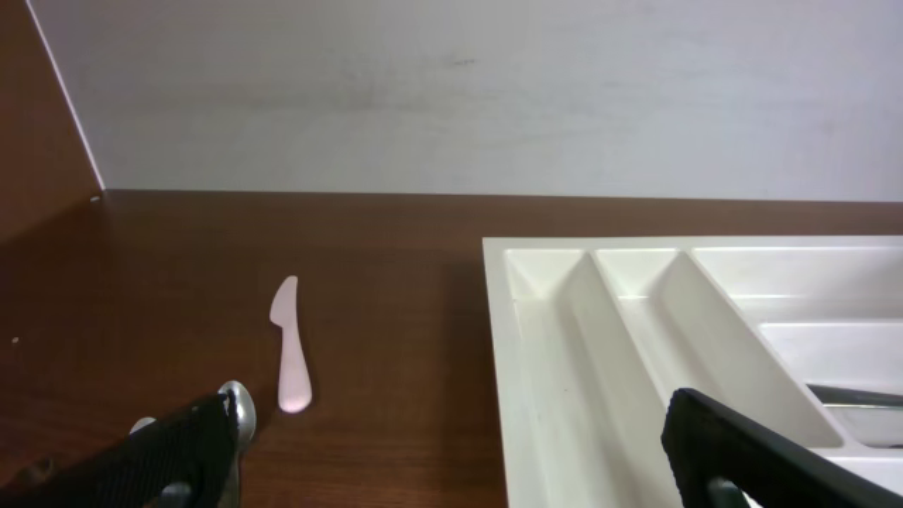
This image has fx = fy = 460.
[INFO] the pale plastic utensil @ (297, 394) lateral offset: Left by 0.105 m.
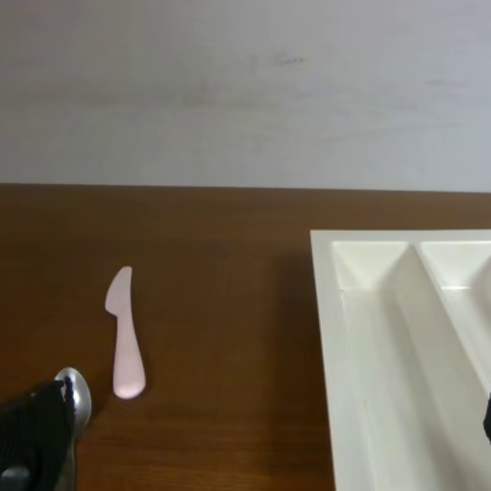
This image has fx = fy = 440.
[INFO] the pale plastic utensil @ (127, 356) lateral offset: Left by 0.115 m.
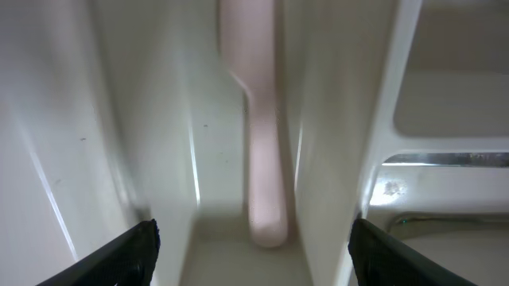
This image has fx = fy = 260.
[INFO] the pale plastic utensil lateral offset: Left by 0.003 m.
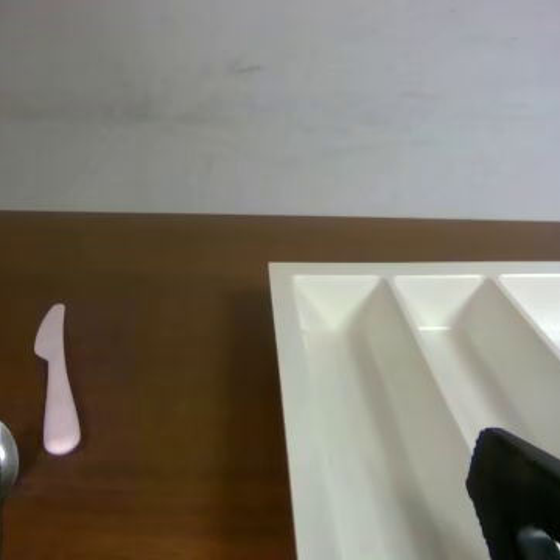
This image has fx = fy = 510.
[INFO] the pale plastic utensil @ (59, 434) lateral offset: Left by 0.108 m.
